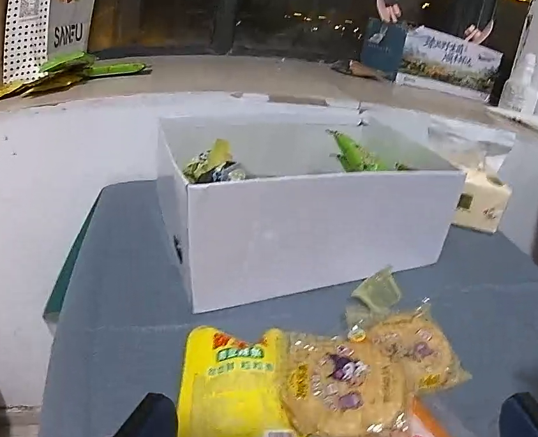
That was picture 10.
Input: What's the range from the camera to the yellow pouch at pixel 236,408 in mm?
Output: 232
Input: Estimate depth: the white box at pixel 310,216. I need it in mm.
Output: 318
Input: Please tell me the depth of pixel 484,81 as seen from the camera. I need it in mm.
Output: 894
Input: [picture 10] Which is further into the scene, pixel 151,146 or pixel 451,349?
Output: pixel 151,146
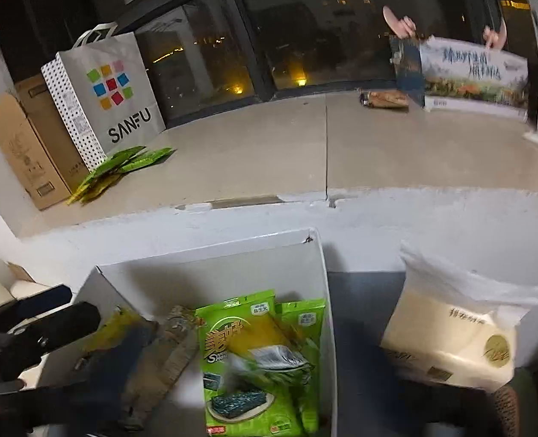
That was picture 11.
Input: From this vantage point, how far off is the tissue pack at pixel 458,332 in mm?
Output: 158
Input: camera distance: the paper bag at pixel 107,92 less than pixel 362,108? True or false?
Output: false
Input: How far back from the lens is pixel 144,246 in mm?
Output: 394
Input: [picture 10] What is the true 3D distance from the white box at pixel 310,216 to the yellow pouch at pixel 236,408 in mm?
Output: 160
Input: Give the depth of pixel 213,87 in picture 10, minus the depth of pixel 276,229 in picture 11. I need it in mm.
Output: 249
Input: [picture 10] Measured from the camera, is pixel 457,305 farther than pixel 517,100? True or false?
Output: false
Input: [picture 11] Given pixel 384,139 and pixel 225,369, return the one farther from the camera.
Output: pixel 384,139
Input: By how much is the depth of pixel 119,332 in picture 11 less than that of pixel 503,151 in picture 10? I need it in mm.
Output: 243
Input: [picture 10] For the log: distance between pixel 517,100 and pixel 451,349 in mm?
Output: 804
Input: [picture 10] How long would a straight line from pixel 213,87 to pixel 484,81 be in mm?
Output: 743
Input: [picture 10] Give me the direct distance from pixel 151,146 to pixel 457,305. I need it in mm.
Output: 446
